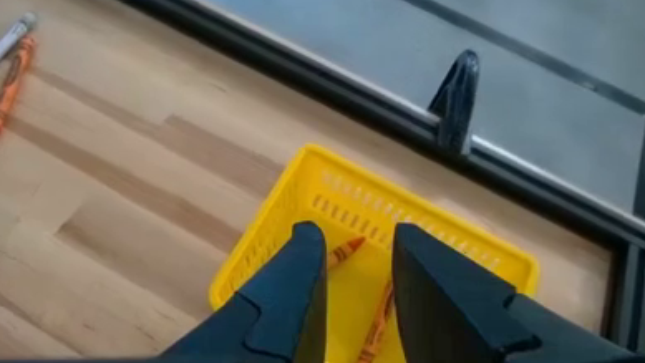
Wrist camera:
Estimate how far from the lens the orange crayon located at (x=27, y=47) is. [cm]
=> 38.9 cm
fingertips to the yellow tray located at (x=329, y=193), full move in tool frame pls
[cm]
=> left by 0.3 cm, then down by 8.5 cm, then forward by 21.0 cm
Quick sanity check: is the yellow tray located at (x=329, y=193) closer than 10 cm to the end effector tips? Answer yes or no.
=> no
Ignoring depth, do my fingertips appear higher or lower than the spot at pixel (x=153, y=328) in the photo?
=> higher
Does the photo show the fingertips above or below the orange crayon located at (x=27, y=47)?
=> below
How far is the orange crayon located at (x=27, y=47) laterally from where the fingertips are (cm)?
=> left by 22.1 cm
